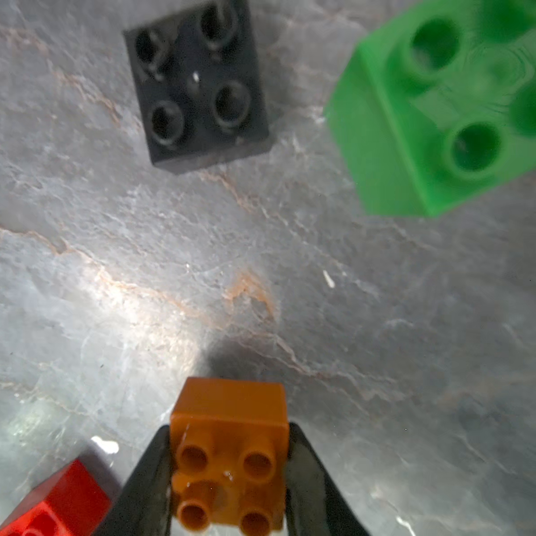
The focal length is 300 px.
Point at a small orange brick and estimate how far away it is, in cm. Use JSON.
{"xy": [228, 454], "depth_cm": 8.0}
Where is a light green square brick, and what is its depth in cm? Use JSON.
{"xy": [476, 106], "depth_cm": 4.9}
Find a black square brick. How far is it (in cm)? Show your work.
Location: (198, 88)
Edges: (137, 99), (259, 74)
Size in pixels = sqrt((259 - 137)^2 + (99 - 74)^2) = 125 px
Physical size: about 3.1 cm
Depth = focal length * physical size / size in pixels = 300 * 3.1 / 125 = 7.4 cm
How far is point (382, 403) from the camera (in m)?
0.10
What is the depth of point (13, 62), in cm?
10.0
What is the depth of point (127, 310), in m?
0.11
